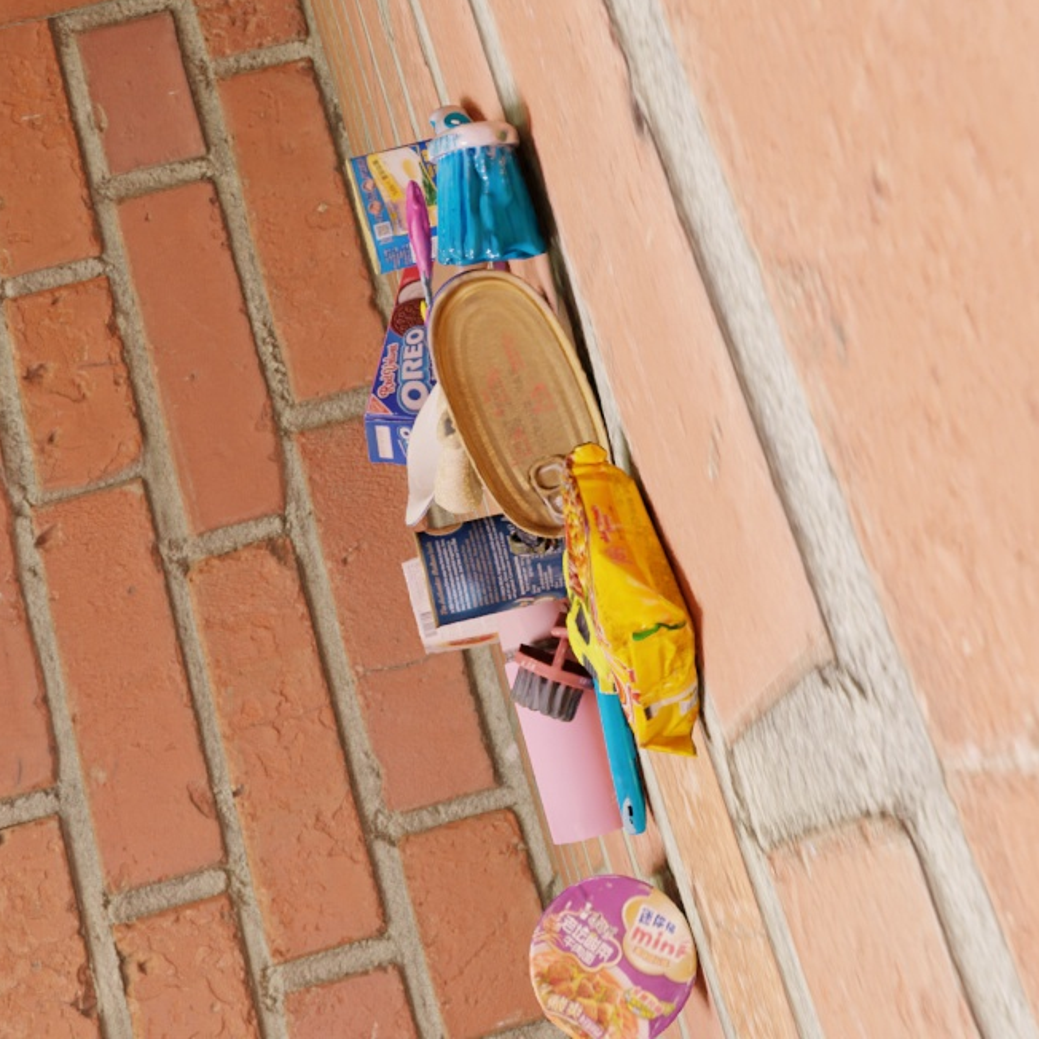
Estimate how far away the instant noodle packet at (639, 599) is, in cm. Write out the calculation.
Endpoints: (575, 447), (689, 756)
Physical size ≈ 16.0 cm
Apparent size = √((689 − 575)² + (756 − 447)²) = 329 px
Focal length ≈ 1460 px
Distance = focal length × physical size ÷ apparent size = 1460 × 16.0 ÷ 329 = 71.0 cm
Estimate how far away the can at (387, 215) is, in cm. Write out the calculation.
Endpoints: (386, 149), (412, 266)
Physical size ≈ 9.7 cm
Apparent size = √((412 − 386)² + (266 − 149)²) = 120 px
Distance = focal length × physical size ÷ apparent size = 1460 × 9.7 ÷ 120 = 118.0 cm
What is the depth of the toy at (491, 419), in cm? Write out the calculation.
Endpoints: (518, 278), (518, 526)
Physical size ≈ 15.2 cm
Apparent size = 526 − 278 = 248 px
Distance = focal length × physical size ÷ apparent size = 1460 × 15.2 ÷ 248 = 89.5 cm
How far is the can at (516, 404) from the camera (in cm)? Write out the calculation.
Endpoints: (455, 274), (560, 536)
Physical size ≈ 15.1 cm
Apparent size = √((560 − 455)² + (536 − 274)²) = 282 px
Distance = focal length × physical size ÷ apparent size = 1460 × 15.1 ÷ 282 = 78.2 cm
